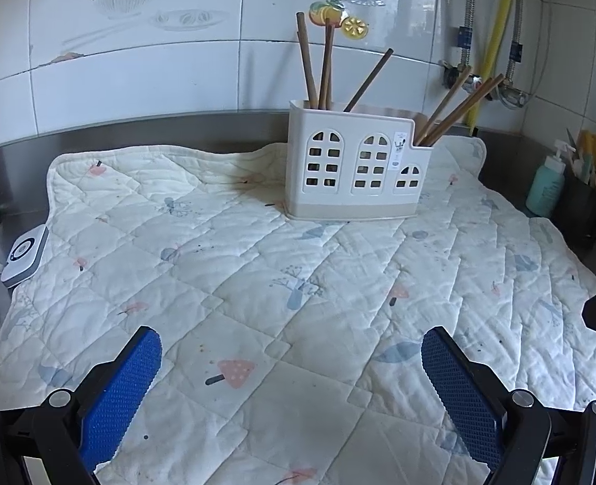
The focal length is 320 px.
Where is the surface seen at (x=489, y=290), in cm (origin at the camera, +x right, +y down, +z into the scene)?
(21.8, 5.5, 32.1)

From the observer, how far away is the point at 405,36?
1.462 ft

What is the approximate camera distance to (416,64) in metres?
0.480

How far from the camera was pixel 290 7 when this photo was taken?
382mm

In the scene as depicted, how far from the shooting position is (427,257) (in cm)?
36.6

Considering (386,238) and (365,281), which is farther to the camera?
(386,238)

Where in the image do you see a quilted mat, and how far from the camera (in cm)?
(289,298), 29.7 cm

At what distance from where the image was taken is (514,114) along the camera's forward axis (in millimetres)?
587

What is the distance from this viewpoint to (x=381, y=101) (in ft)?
1.661

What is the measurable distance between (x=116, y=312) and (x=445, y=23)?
0.656 m

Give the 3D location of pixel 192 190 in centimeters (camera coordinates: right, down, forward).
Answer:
(-15.6, -7.7, 45.9)

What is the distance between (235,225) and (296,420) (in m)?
0.252

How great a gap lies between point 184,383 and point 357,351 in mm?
138

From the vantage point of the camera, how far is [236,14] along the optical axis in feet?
1.214

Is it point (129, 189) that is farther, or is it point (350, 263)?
point (129, 189)

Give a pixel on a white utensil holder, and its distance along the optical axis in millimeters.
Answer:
(357, 164), 386 millimeters

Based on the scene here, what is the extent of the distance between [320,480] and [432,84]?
1.986 ft

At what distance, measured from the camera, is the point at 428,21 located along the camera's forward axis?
1.428ft

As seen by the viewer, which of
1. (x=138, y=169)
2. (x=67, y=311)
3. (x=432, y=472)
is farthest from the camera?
(x=138, y=169)
